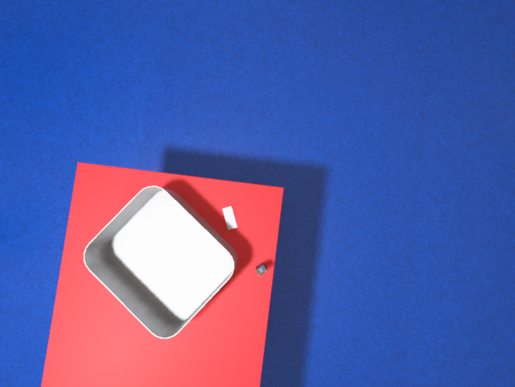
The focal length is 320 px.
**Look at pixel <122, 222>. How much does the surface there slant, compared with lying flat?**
89 deg

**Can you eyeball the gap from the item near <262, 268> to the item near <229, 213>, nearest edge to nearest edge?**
5.8 in

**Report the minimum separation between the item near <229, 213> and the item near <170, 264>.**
1.3 in

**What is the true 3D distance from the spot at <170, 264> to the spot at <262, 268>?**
12.7 in

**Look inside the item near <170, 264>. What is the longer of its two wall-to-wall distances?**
14.8 in

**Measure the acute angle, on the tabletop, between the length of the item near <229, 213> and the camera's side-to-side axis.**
74 deg

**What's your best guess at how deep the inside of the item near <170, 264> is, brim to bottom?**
5.4 in

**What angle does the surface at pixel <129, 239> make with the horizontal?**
0 deg

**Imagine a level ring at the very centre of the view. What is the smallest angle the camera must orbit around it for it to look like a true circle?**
4 deg

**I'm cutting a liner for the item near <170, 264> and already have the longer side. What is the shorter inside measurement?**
12.8 in

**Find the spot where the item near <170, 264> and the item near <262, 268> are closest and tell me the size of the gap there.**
2.6 in

